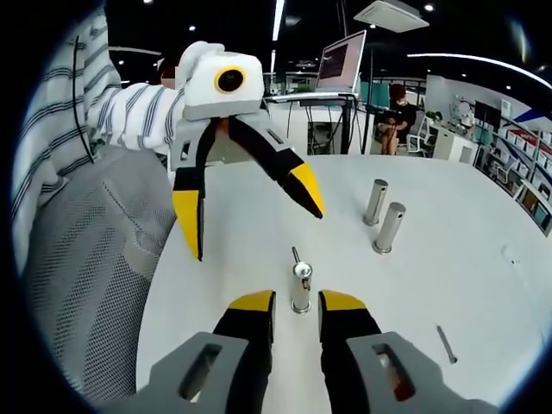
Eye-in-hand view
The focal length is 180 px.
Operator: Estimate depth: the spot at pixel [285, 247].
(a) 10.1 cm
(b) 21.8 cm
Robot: (b) 21.8 cm
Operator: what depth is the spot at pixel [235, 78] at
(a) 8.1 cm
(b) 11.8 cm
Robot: (b) 11.8 cm
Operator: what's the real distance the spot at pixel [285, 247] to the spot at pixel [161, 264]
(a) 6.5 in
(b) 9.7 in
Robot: (a) 6.5 in
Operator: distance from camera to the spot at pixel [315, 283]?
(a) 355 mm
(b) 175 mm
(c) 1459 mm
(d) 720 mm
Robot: (b) 175 mm
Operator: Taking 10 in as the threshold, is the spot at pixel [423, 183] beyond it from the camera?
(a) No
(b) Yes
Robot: (b) Yes
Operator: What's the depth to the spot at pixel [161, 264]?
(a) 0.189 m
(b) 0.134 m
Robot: (a) 0.189 m
